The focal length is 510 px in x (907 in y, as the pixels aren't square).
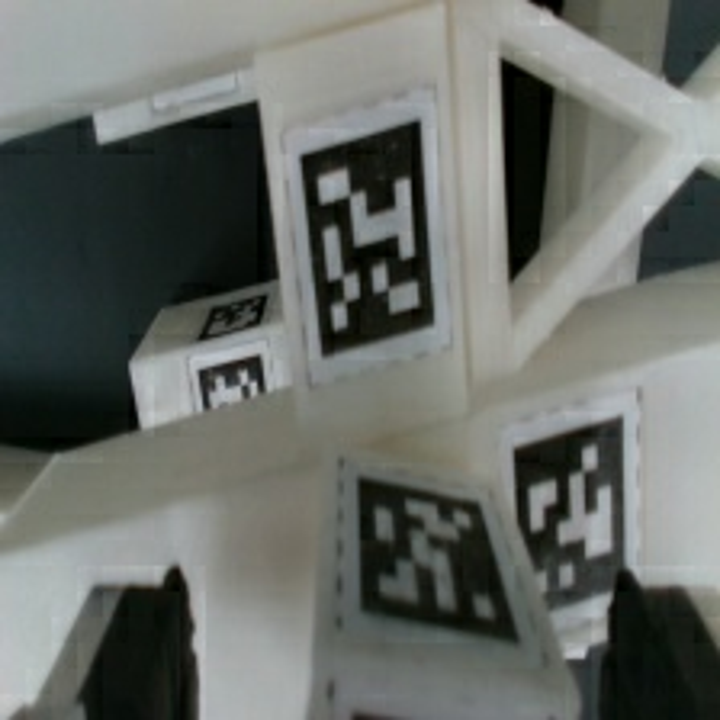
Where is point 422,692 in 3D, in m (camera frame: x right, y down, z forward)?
(0.007, 0.023, 0.062)

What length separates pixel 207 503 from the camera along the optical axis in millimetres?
93

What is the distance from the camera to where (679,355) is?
0.09 meters

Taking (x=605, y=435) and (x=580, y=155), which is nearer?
(x=605, y=435)

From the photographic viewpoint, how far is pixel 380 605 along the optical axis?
0.07 meters

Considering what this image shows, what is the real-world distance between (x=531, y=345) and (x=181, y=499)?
69mm

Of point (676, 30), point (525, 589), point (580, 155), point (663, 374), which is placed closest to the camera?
point (525, 589)

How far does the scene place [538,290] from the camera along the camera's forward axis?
100mm

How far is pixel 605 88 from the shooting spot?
0.09 m

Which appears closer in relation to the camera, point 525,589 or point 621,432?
point 525,589

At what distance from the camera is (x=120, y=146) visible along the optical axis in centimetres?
17.8

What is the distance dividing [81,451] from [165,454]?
0.03 metres

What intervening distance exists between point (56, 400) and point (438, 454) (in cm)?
16.2

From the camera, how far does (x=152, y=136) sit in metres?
0.18

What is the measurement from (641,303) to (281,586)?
82 mm

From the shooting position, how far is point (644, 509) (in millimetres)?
99

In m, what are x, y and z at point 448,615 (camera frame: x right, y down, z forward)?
(0.011, 0.020, 0.068)

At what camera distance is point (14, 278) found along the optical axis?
0.605ft

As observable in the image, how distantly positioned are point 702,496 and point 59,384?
202 millimetres

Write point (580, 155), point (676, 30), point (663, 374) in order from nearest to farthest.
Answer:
point (663, 374) → point (580, 155) → point (676, 30)

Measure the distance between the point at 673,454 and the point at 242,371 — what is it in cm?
11.7

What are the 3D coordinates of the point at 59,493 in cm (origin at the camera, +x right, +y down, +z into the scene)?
(-6.3, 1.6, 10.6)

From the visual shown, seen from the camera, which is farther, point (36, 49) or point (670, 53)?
point (670, 53)
